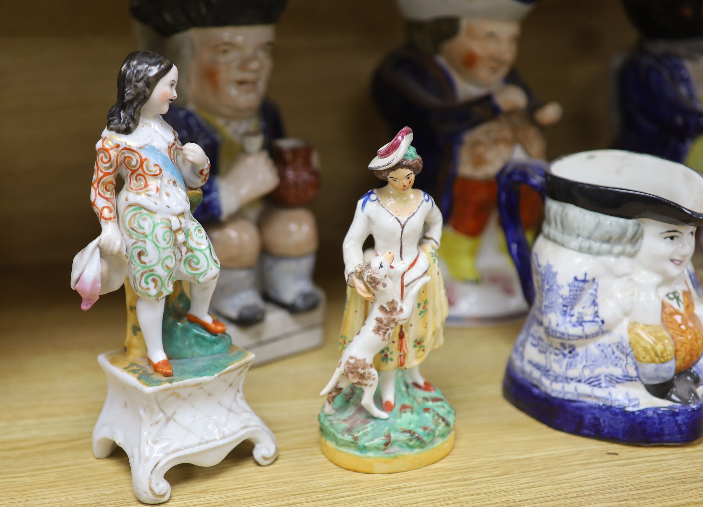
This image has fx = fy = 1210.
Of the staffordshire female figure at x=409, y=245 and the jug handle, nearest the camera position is the staffordshire female figure.
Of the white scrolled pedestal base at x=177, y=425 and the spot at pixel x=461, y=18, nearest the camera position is the white scrolled pedestal base at x=177, y=425.
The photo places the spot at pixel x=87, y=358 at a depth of 68.1 cm.
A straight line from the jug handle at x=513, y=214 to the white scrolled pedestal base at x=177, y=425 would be 21.7 cm long.
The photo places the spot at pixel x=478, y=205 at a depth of 72.7 cm.
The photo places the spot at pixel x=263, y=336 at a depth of 67.8 cm.
